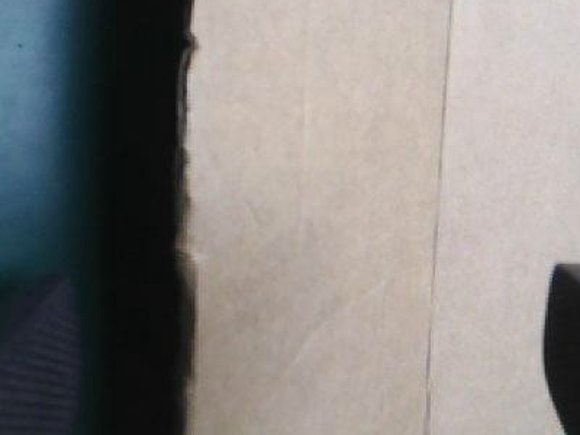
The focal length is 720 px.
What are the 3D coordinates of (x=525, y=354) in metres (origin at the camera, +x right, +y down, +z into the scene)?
(0.078, 0.045, 0.243)

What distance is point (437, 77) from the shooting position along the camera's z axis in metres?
0.194

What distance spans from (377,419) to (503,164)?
8.4cm

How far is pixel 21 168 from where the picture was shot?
0.128 meters

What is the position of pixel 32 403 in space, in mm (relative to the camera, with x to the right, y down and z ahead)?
(-36, 26, 105)

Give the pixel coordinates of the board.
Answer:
[313,81]

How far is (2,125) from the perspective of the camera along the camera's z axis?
0.125 meters

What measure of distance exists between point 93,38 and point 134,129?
19mm

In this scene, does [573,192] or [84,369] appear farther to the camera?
[573,192]

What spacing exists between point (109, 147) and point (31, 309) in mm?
42

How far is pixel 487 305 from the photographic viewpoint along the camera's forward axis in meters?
0.226

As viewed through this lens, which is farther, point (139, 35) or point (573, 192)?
point (573, 192)

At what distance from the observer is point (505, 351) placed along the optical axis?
0.236 m

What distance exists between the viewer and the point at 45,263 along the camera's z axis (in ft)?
0.441

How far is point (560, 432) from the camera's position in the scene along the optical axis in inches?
10.46

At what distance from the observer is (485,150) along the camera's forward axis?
21.3 centimetres
